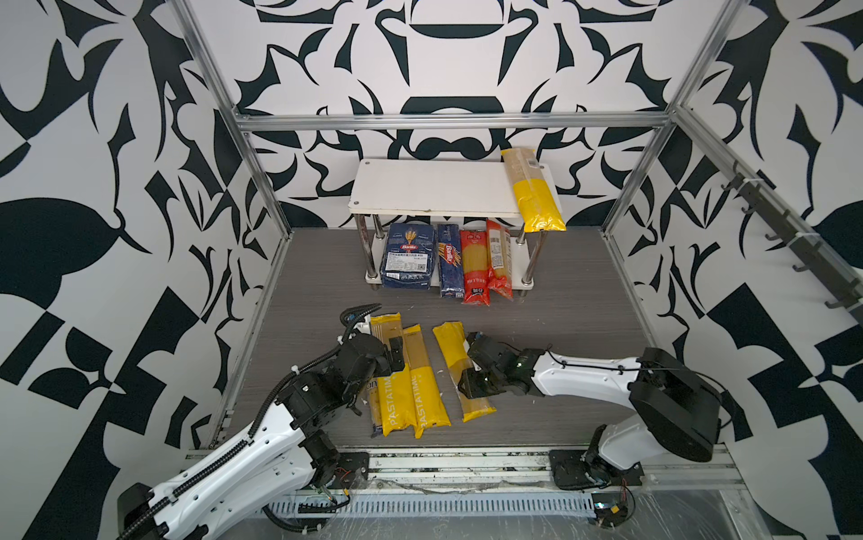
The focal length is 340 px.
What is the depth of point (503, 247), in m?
1.046
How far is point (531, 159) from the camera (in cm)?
87.6
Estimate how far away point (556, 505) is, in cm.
71.1
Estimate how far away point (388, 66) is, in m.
0.854
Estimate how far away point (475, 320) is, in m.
0.971
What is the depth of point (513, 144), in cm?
103.6
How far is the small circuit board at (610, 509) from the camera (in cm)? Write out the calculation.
Edge pixels: (593, 509), (627, 509)
Physical size ≈ 6.8 cm
Size in pixels = 627 − 593 = 34 px
Depth = focal length × physical size / size in pixels = 340 × 6.8 / 34 = 68.0 cm
